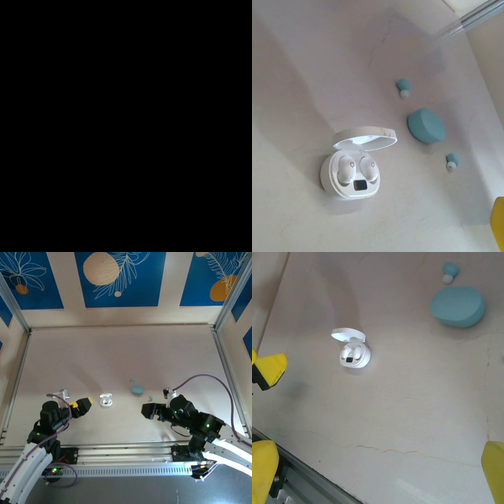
i need the depth for the closed pale blue case located at column 425, row 125 -> 12.9 inches
Does the camera see the point at column 419, row 120 from a shorter distance than the white charging case located at column 343, row 191? True or false? -> False
I'd like the distance from the camera to the point at column 434, row 243. -> 11.7 inches
Need to know if the point at column 472, row 128 is further from the camera than the point at column 502, row 36. True or false? -> False
Give me the range from the camera to the point at column 425, row 16. -> 22.8 inches
Guess how far the point at column 294, row 159 is from the lens. -> 7.6 inches
Compute the depth of the point at column 285, row 80 in camera coordinates. -> 8.3 inches
